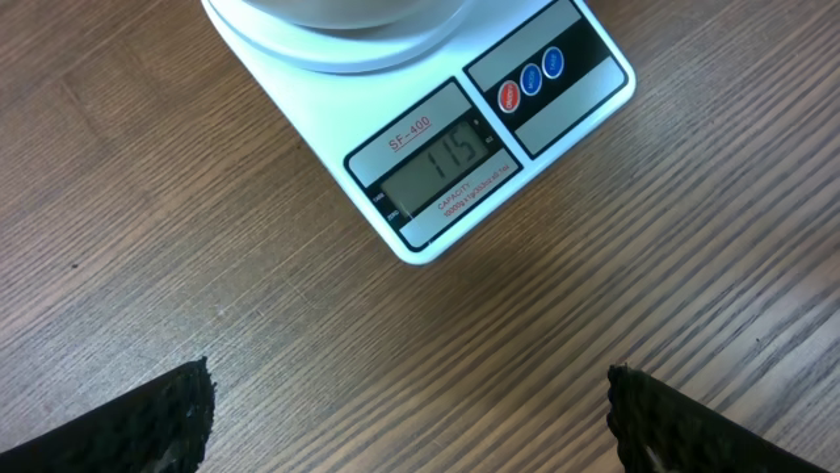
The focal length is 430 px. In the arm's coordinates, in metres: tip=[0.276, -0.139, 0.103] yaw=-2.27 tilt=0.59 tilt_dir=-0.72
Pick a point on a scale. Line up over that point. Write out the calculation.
Scale: at (439, 103)
Where the gripper would land: (416, 336)
Offset right in the image ≈ 0.008 m
Offset up in the image ≈ 0.110 m
Image right, in the arm's axes = (cos(yaw), sin(yaw)) = (cos(-2.27), sin(-2.27)) = (-0.644, -0.765)
Image up, in the arm's axes = (-sin(yaw), cos(yaw)) = (0.765, -0.644)
Move = offset right × image right + offset up × image up = 0.008 × (-0.644, -0.765) + 0.110 × (0.765, -0.644) = (0.079, -0.077) m
Target = tip + move = (0.276, -0.139) + (0.079, -0.077) = (0.355, -0.216) m
Distance to move = √(0.079² + (-0.077)²) = 0.110 m
Lined up before the move (within 0.02 m)? 0.110 ≥ 0.02, so no
